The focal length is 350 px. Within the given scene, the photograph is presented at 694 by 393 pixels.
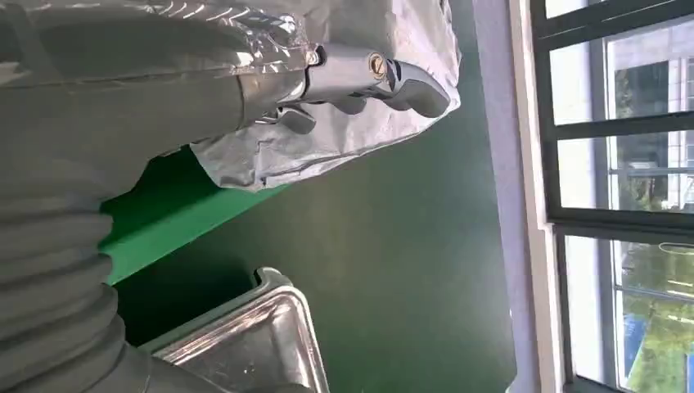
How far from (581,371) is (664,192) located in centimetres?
145.2

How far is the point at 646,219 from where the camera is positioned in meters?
2.044

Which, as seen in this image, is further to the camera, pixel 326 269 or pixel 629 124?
pixel 629 124

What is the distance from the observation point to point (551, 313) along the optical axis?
2.353m

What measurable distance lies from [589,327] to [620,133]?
1.406 m

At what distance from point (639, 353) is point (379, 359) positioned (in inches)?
114.10

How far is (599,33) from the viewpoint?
2000 millimetres

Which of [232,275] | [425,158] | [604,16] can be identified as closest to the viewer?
[232,275]

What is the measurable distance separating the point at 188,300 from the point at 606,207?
2.626 meters

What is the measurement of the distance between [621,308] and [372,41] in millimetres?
3020

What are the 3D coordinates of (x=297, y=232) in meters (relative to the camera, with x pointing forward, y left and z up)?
(0.314, 0.049, -0.031)

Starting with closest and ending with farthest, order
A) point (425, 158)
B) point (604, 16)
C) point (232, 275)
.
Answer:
point (232, 275)
point (425, 158)
point (604, 16)

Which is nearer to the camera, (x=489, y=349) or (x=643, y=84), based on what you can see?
(x=489, y=349)

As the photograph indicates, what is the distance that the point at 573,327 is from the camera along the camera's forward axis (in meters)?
2.562

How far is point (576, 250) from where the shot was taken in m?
2.440

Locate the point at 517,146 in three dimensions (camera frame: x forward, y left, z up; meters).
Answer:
(2.185, -1.034, 0.324)

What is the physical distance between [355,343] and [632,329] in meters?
2.886

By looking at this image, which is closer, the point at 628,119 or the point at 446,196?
the point at 446,196

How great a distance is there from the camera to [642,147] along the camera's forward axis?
6.670 feet

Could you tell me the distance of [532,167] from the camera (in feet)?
7.253

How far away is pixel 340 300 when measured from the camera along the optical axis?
34.9 cm

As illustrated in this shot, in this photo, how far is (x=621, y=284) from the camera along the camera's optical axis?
2.371 metres

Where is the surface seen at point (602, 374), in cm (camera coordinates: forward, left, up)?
(253.7, -183.5, -129.8)
